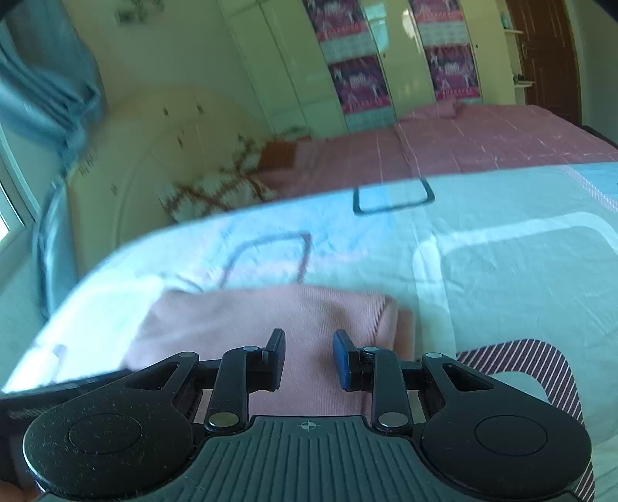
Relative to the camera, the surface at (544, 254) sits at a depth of 0.20 m.
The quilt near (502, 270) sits 0.21 m from the camera.
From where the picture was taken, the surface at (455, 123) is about 1.20 m away.
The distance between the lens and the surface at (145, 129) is 0.93 m.
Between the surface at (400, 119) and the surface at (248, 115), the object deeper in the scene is the surface at (248, 115).
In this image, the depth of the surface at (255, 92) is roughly 2.01 m.
